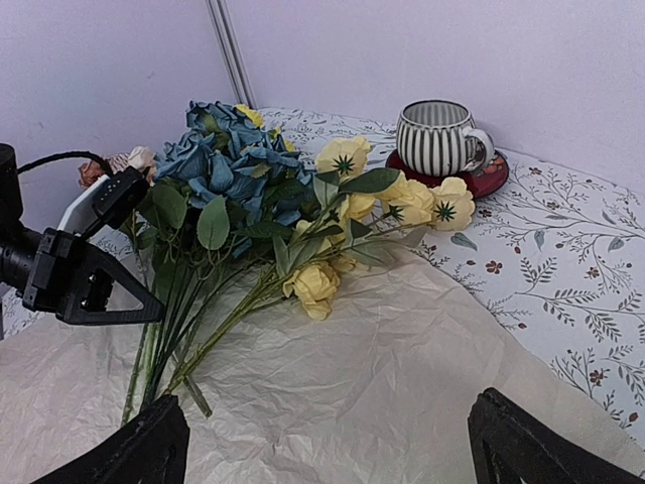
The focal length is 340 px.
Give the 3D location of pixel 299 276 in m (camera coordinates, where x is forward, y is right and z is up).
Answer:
(0.291, -0.021, -0.031)

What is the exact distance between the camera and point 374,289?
309 mm

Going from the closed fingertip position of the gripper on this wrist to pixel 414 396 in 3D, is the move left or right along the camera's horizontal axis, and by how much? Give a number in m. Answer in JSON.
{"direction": "right", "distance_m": 0.064}

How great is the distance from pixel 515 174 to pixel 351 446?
0.378 meters

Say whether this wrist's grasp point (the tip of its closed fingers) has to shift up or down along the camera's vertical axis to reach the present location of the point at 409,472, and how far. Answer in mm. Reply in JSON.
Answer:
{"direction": "down", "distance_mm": 101}

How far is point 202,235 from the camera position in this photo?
0.958 feet

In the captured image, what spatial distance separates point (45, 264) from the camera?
0.652ft

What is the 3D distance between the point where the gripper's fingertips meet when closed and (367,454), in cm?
14.6

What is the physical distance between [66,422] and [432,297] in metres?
0.378

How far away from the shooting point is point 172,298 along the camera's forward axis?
298 millimetres

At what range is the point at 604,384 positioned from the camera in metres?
0.190

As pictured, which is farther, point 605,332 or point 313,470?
point 605,332

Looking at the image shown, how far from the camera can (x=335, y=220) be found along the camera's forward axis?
1.004 feet

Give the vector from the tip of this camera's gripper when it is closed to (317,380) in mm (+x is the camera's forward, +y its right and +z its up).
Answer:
(160, -6, -57)

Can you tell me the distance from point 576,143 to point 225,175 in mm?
439

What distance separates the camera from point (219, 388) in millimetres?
260

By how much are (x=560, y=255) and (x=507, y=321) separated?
0.106 meters

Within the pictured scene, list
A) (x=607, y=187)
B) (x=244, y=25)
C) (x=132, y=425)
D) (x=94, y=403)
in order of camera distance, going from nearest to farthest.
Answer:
(x=132, y=425), (x=94, y=403), (x=607, y=187), (x=244, y=25)

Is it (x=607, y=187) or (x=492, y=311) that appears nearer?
(x=492, y=311)

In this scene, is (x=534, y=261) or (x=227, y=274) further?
(x=227, y=274)

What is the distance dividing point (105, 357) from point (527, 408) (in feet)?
1.287

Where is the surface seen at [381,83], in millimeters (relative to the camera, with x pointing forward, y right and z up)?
(524, 94, 260)

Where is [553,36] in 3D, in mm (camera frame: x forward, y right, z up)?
(299, 276, 245)

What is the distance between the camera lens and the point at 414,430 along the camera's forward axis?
0.685ft

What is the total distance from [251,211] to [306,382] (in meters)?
0.157

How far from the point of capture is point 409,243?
342mm

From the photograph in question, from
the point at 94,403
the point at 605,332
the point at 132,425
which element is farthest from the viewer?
the point at 94,403
